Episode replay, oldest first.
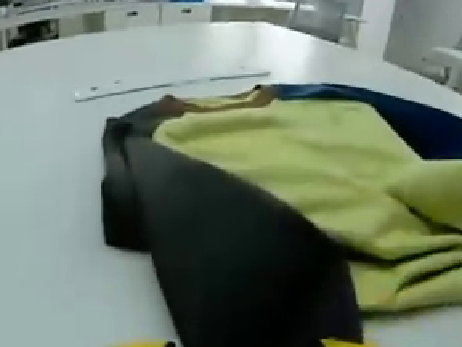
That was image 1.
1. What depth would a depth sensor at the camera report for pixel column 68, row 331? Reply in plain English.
From the viewpoint of this photo, pixel column 68, row 331 is 5.2 inches away.
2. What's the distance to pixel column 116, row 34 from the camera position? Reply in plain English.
Looking through the camera, pixel column 116, row 34 is about 32.8 inches away.
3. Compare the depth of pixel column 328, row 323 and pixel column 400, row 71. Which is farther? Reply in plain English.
Of pixel column 328, row 323 and pixel column 400, row 71, the camera is farther from pixel column 400, row 71.
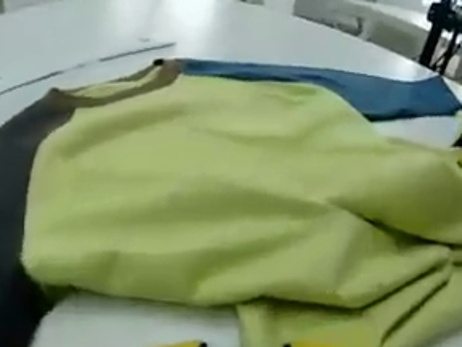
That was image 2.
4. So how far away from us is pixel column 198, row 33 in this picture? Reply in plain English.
The range from the camera to pixel column 198, row 33 is 19.6 inches.
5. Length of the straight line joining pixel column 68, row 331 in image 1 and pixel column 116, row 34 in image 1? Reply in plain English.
The distance of pixel column 68, row 331 in image 1 from pixel column 116, row 34 in image 1 is about 34.1 inches.
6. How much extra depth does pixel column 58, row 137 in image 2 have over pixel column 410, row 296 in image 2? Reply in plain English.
Pixel column 58, row 137 in image 2 is more remote from the camera than pixel column 410, row 296 in image 2 by 2.8 inches.
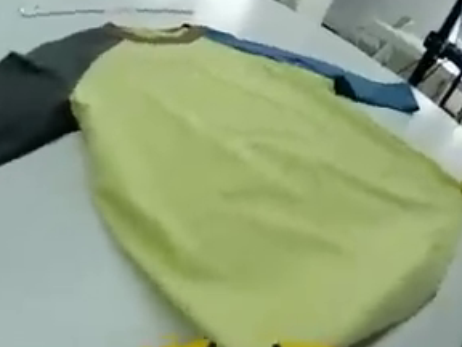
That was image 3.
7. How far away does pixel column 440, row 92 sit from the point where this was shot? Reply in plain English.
The distance from the camera to pixel column 440, row 92 is 68.8 inches.
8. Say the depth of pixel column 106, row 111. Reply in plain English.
In camera coordinates, pixel column 106, row 111 has a depth of 9.6 inches.
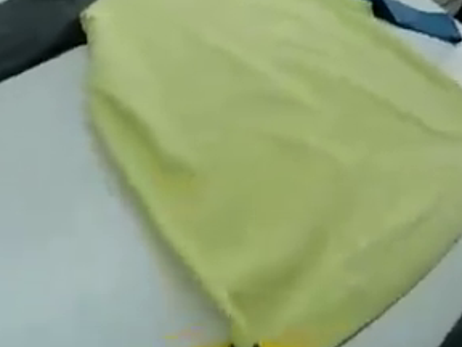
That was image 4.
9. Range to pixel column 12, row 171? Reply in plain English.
The camera is separated from pixel column 12, row 171 by 5.9 inches.
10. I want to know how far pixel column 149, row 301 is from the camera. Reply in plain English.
Pixel column 149, row 301 sits 4.9 inches from the camera.
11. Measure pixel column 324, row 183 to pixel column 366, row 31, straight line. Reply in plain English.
Going straight from pixel column 324, row 183 to pixel column 366, row 31 covers 9.6 inches.
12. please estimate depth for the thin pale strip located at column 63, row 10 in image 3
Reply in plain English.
From the lens, the thin pale strip located at column 63, row 10 in image 3 is about 16.3 inches away.
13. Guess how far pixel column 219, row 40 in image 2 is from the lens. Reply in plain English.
The camera is separated from pixel column 219, row 40 in image 2 by 18.5 inches.
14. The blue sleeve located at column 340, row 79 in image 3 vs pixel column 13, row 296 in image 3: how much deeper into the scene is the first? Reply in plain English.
The front-to-back separation from pixel column 13, row 296 in image 3 back to the blue sleeve located at column 340, row 79 in image 3 is 12.7 inches.
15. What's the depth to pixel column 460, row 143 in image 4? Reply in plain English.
The depth of pixel column 460, row 143 in image 4 is 9.5 inches.
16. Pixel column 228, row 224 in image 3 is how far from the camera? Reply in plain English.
The estimated depth of pixel column 228, row 224 in image 3 from the camera is 7.7 inches.
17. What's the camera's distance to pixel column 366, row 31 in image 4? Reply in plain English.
Pixel column 366, row 31 in image 4 lies at roughly 13.0 inches from the camera.
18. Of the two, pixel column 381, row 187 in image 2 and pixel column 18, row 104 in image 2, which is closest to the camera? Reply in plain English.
Checking pixel column 381, row 187 in image 2 against pixel column 18, row 104 in image 2, the one with less depth is pixel column 381, row 187 in image 2.
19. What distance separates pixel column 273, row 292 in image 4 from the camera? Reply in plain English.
Pixel column 273, row 292 in image 4 lies at roughly 5.3 inches from the camera.
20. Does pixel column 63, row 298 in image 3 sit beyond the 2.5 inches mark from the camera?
Yes
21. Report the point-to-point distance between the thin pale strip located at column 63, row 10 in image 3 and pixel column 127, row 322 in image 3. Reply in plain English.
The vector from the thin pale strip located at column 63, row 10 in image 3 to pixel column 127, row 322 in image 3 has a length of 18.1 inches.
